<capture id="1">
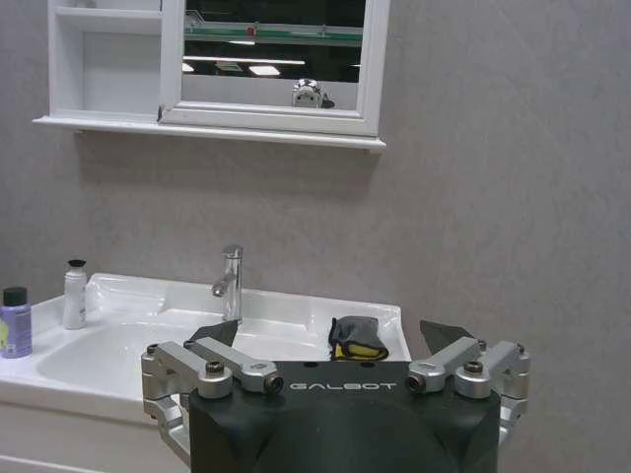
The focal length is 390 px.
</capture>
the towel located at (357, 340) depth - 79.0 cm.
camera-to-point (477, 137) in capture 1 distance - 88.9 cm.
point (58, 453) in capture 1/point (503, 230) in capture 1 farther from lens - Point (503, 230) in capture 1.
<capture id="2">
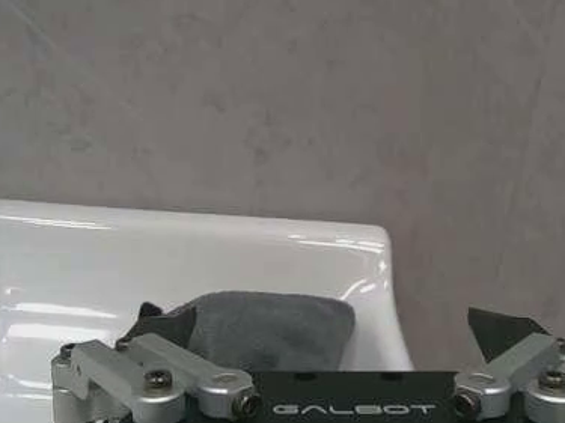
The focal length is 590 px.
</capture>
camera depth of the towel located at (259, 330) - 28.0 cm.
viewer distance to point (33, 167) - 34.7 cm.
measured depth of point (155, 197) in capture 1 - 99.1 cm.
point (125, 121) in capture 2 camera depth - 33.7 cm.
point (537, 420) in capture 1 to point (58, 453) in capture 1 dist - 104.0 cm.
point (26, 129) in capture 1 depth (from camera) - 100.8 cm.
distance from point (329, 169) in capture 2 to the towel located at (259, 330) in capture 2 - 11.4 cm.
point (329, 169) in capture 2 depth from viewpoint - 35.1 cm.
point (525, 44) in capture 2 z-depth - 32.4 cm.
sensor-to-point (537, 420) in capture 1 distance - 96.3 cm.
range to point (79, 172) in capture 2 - 34.9 cm.
